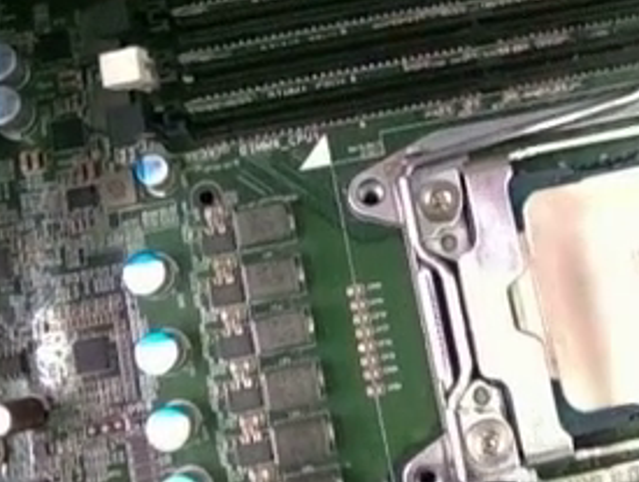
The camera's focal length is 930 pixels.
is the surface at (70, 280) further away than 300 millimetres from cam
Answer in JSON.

{"estimate": false}

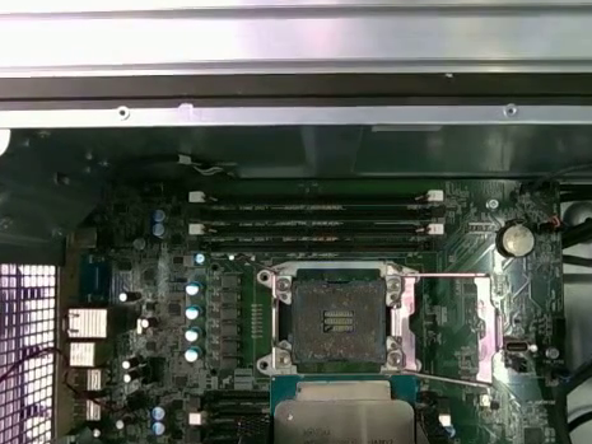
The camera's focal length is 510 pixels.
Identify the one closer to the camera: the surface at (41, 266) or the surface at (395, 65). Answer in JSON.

{"estimate": "surface at (41, 266)"}

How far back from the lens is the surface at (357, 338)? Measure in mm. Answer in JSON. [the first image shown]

{"estimate_mm": 181}

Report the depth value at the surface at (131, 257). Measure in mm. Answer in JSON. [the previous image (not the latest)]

{"estimate_mm": 178}

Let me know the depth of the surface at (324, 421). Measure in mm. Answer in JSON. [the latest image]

{"estimate_mm": 149}

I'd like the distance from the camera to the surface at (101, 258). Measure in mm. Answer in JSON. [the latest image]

{"estimate_mm": 329}

